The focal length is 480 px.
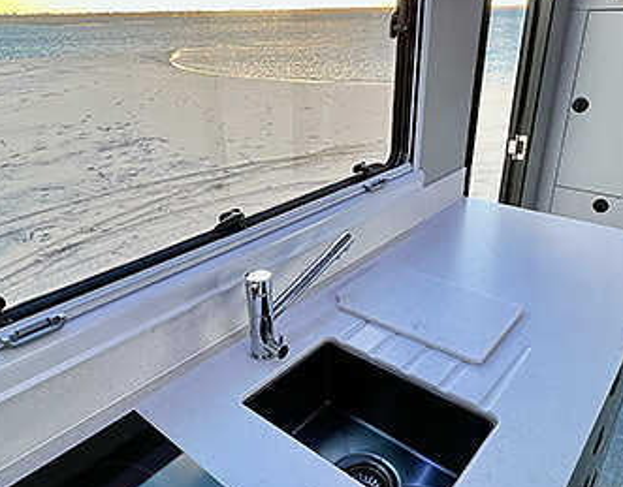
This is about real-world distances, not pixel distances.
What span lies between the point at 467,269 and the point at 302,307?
0.53 m

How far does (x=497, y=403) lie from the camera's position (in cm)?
95

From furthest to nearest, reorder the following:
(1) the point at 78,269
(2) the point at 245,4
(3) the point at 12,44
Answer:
(2) the point at 245,4 → (1) the point at 78,269 → (3) the point at 12,44

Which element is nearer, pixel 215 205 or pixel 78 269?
pixel 78 269

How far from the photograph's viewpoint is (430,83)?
161 cm

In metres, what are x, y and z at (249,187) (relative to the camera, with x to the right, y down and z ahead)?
(-0.16, -0.15, 1.26)

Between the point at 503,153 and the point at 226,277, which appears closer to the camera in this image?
the point at 226,277

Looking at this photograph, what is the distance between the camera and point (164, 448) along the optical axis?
0.87 metres

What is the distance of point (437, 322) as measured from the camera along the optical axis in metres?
1.17

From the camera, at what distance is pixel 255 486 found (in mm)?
789

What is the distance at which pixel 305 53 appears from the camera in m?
1.33

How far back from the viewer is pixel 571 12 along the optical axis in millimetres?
2392

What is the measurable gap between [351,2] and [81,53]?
2.60 ft

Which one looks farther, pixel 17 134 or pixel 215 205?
pixel 215 205

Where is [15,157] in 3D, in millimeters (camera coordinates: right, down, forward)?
(-499, -147, 852)

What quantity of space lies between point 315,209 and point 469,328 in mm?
529

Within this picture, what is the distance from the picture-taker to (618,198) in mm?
2485

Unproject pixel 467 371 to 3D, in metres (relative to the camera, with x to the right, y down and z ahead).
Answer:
(0.34, 0.28, 1.03)

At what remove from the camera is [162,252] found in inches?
42.1

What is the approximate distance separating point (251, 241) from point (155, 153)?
302mm

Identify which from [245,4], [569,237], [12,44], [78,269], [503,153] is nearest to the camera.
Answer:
[12,44]

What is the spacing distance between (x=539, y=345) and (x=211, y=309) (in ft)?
2.51

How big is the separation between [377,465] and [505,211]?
47.4 inches
